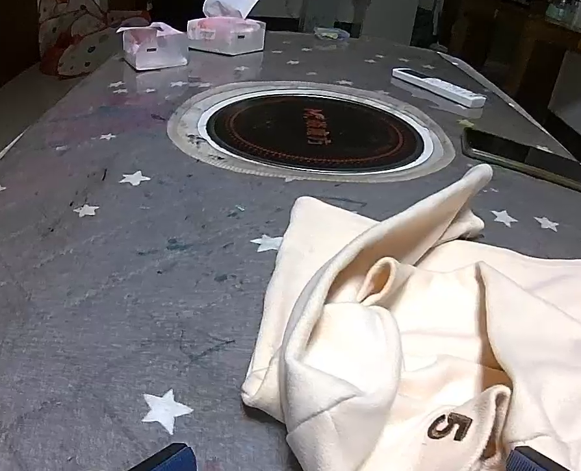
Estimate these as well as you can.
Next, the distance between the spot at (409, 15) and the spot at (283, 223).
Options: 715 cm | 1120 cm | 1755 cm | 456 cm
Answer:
456 cm
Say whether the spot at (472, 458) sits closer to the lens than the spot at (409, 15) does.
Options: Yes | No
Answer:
Yes
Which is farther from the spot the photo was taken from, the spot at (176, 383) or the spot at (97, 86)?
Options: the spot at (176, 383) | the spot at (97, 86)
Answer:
the spot at (97, 86)
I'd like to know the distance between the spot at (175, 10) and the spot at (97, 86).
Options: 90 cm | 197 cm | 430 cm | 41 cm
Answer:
430 cm
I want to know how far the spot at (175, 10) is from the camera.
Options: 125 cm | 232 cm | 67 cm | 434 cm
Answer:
434 cm
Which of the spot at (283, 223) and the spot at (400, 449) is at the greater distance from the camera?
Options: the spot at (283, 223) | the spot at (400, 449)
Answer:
the spot at (283, 223)
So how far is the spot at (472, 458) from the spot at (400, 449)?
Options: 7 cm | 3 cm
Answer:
3 cm
